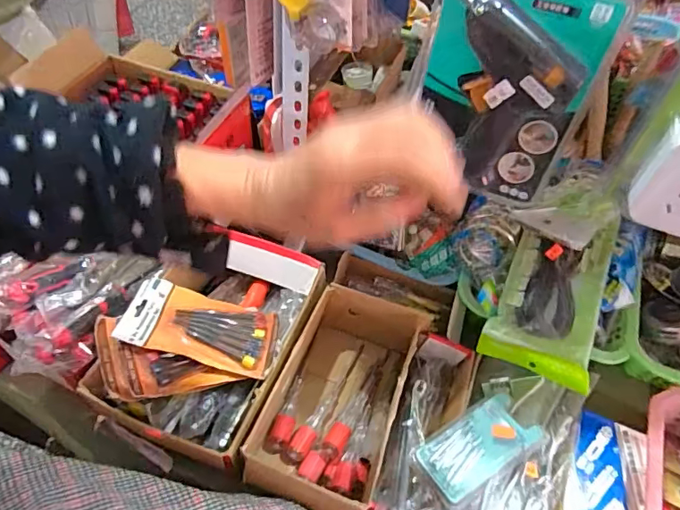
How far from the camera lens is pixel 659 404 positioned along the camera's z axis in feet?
1.894

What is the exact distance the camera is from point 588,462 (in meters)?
0.554

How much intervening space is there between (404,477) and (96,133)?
41.5 cm

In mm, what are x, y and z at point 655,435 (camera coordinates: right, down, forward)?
(348, 200, 558)

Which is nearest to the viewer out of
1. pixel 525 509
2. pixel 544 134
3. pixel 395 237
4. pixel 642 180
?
pixel 642 180

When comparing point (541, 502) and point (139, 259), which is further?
point (139, 259)

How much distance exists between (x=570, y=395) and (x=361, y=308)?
249 millimetres

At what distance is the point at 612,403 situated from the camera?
62.8 centimetres

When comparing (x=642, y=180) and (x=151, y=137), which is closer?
(x=151, y=137)

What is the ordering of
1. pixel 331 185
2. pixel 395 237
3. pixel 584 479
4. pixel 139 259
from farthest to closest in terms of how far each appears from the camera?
pixel 395 237
pixel 139 259
pixel 584 479
pixel 331 185

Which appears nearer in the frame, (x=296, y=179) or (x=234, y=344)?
(x=296, y=179)

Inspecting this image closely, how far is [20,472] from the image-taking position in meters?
0.427

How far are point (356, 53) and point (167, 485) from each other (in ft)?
1.395

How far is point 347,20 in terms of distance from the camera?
40.9 centimetres

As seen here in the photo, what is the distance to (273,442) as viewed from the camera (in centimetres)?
54.9

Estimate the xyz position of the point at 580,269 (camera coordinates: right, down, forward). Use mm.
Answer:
(283, 17, 600)

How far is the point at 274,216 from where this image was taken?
31.5cm

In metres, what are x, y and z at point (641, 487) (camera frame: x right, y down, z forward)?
(0.322, 0.250, 0.539)

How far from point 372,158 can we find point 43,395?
538mm

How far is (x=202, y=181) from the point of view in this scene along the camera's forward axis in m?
0.317

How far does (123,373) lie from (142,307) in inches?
3.22

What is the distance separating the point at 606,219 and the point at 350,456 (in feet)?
1.366

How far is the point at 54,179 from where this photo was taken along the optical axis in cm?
29.3
